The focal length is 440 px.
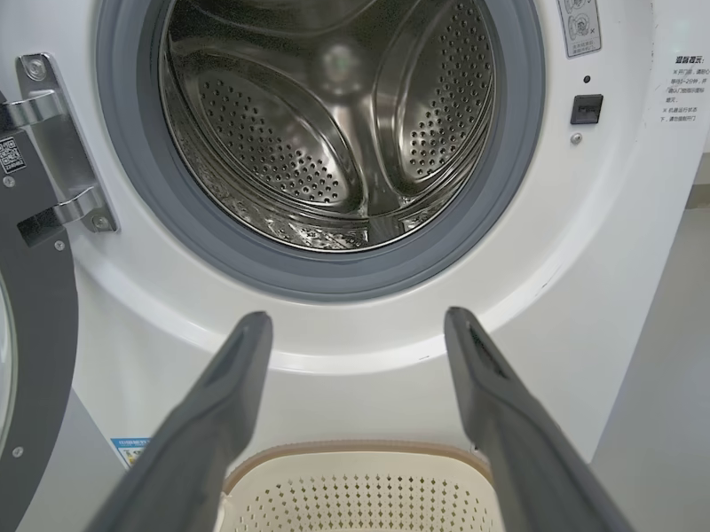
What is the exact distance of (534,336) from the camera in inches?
16.44

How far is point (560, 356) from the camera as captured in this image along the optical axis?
1.421ft

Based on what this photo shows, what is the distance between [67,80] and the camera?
0.300 meters

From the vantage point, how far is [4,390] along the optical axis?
0.211 meters

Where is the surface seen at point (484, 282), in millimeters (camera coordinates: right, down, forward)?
(119, 16, 403)

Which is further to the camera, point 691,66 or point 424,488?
point 424,488

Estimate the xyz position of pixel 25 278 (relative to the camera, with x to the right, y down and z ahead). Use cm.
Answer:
(-21.4, 0.8, 28.8)

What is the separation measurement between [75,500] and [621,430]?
735 millimetres

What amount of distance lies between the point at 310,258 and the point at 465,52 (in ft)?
1.305

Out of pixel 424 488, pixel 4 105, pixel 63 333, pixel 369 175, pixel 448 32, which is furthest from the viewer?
pixel 369 175

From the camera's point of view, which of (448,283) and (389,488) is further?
(389,488)

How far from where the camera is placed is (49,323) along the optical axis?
31.0 cm

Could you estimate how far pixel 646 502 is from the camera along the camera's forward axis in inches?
20.25

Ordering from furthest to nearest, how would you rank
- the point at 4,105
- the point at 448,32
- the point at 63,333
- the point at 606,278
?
1. the point at 448,32
2. the point at 606,278
3. the point at 63,333
4. the point at 4,105

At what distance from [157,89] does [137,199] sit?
3.47 inches

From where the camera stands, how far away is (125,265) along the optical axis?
15.21 inches

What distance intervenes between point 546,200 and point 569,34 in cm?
12.8

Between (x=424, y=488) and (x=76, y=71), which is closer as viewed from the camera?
(x=76, y=71)

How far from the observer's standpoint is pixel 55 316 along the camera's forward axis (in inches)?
12.35

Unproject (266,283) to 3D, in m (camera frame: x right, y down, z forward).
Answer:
(-0.080, 0.016, 0.405)

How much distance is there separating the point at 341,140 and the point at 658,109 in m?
0.439

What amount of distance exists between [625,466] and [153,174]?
2.096 ft

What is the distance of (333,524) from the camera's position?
516 millimetres
